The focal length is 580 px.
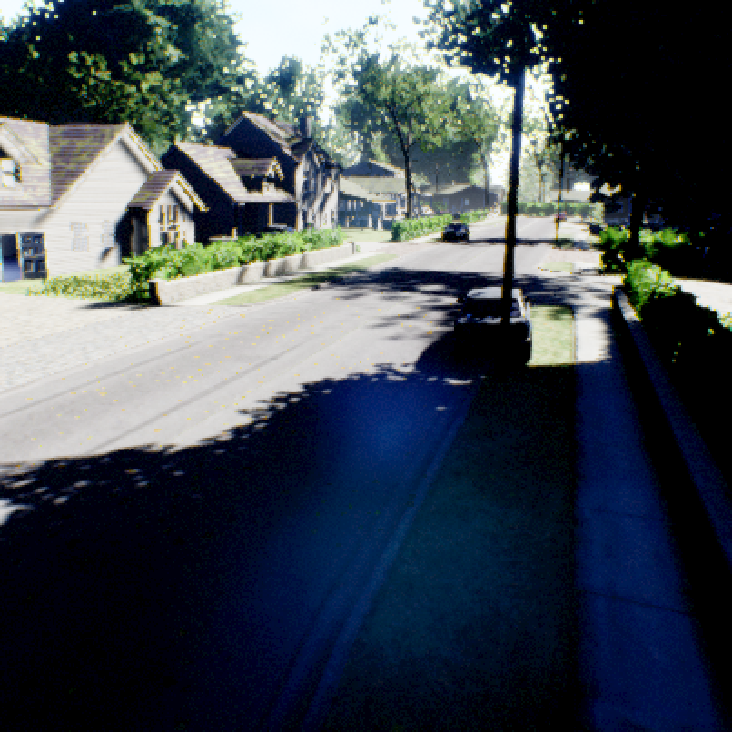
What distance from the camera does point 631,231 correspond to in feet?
104

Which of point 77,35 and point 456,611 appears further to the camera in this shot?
point 77,35

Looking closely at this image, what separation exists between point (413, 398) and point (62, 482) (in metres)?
6.49

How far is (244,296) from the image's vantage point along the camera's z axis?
904 inches

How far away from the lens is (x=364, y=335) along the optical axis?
17413 mm

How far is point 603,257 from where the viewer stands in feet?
108

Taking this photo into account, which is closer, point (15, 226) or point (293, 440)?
point (293, 440)

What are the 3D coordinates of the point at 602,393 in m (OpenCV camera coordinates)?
(5.00, 0.53, 12.29)

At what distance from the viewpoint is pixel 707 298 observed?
24269mm

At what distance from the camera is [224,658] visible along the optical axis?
220 inches

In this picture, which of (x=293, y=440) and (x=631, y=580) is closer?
(x=631, y=580)

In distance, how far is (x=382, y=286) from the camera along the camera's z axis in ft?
87.5

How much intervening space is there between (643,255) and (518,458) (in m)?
27.5

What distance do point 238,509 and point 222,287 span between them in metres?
18.3

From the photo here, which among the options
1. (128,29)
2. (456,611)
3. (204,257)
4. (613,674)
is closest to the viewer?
(613,674)

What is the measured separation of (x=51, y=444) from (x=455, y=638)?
24.5ft

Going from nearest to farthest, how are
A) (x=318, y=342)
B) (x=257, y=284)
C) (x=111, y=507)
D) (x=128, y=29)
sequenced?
1. (x=111, y=507)
2. (x=318, y=342)
3. (x=257, y=284)
4. (x=128, y=29)

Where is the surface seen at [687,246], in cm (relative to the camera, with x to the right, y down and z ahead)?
(1784, -671, 3136)

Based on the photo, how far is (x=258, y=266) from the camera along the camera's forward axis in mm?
27505

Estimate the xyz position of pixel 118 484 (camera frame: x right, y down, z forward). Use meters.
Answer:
(-3.53, 1.65, 8.62)

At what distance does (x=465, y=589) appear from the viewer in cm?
631

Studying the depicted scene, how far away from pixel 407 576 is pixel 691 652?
2716mm

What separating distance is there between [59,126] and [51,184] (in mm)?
6269
